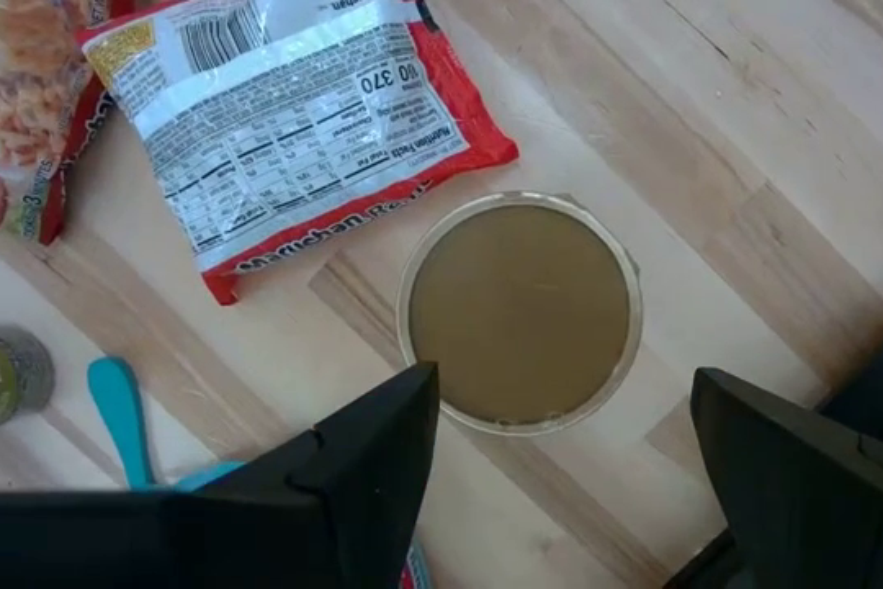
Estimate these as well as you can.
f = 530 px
Still short of the small spice jar at (22,357) after the jaws advance 10 inches straight ahead?
No
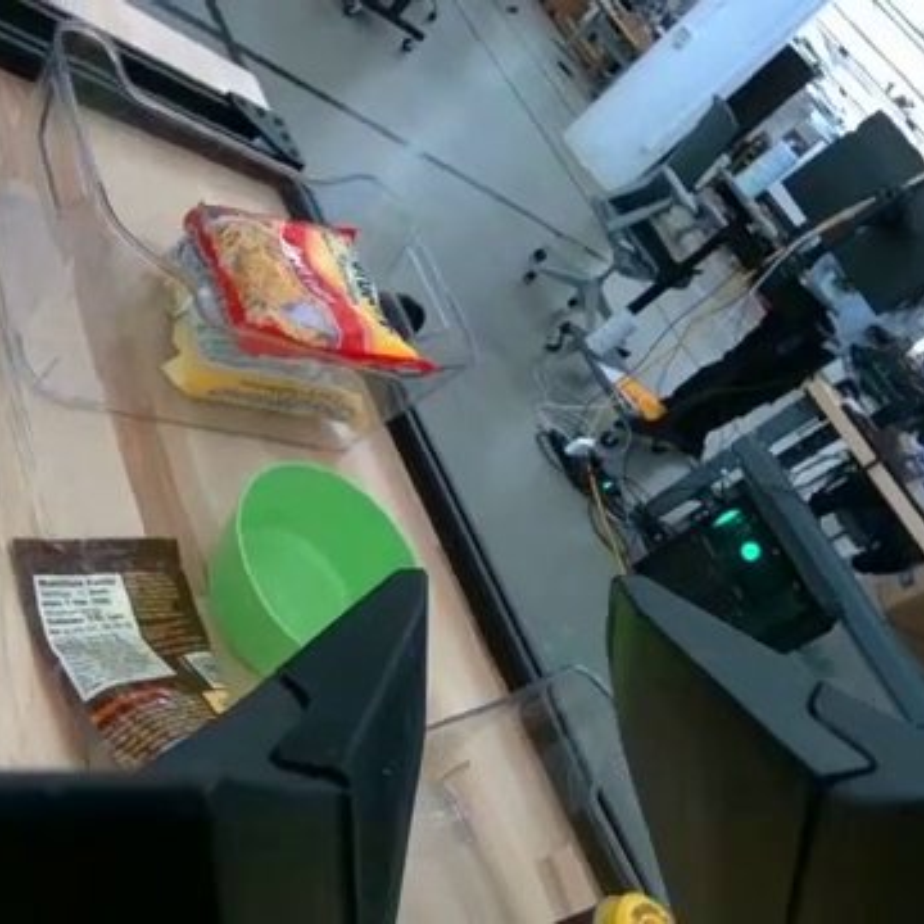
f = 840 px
Still short of the packet at (111,612) after the jaws advance 3.8 inches straight ahead?
Yes
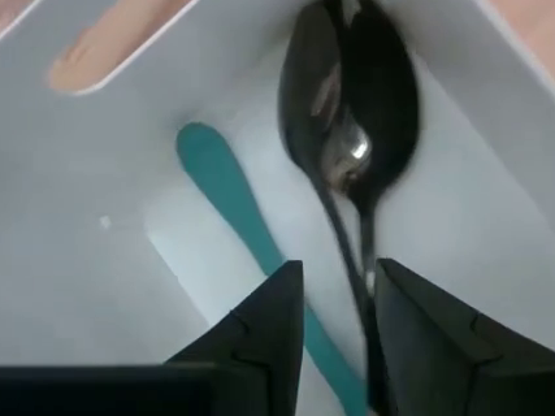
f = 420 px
Still short of the teal spoon after the jaws advance 5.2 inches straight ahead?
No
